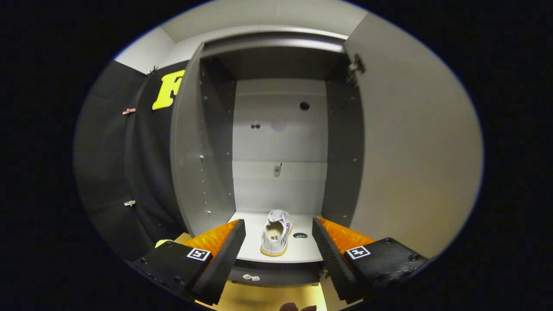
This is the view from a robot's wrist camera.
What's the distance from my viewpoint to pixel (278,256)? Answer in metres. Digits only. -> 0.261
How far off is the shoe cabinet @ (203,142) from whoever took this picture? Answer in metres. Digits only. -> 0.296
Report the depth value at pixel (227,128). Answer in metres. Digits only. -> 0.442
Depth check: which is nearer the camera, pixel (179,80) or pixel (268,258)? -> pixel (268,258)
what depth is the bottom shelf @ (252,246) at
Answer in metres. Digits only. -> 0.303
